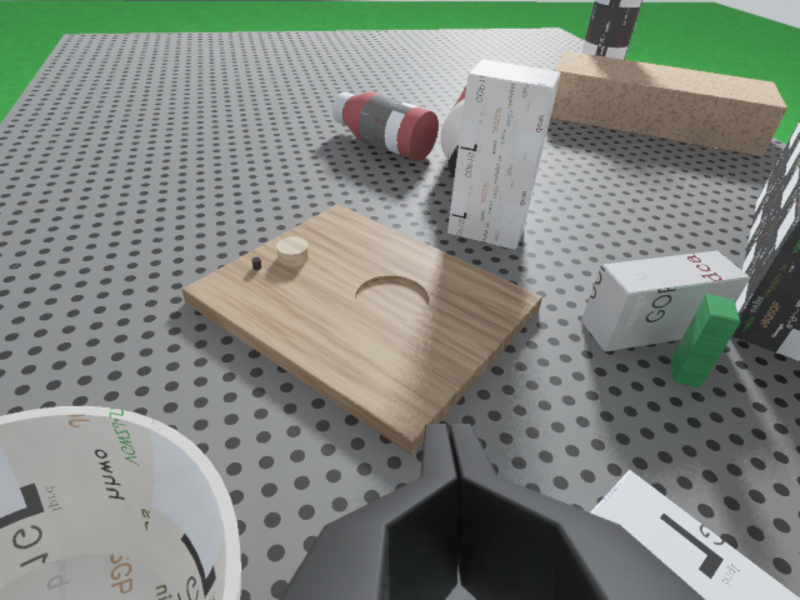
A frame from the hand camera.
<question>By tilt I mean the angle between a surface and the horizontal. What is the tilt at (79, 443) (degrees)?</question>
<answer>76</answer>
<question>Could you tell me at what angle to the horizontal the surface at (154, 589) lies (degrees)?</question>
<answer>0</answer>
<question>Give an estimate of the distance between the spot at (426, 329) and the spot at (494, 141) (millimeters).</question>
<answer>137</answer>
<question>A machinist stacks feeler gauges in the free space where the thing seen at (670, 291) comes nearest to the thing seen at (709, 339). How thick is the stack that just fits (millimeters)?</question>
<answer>14</answer>
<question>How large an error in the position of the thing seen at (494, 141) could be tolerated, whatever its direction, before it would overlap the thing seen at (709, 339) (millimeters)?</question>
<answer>131</answer>
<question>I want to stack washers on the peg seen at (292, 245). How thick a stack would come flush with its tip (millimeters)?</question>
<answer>10</answer>
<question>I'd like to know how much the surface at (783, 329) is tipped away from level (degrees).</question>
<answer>90</answer>
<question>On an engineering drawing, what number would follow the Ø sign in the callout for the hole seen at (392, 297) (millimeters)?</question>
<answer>46</answer>
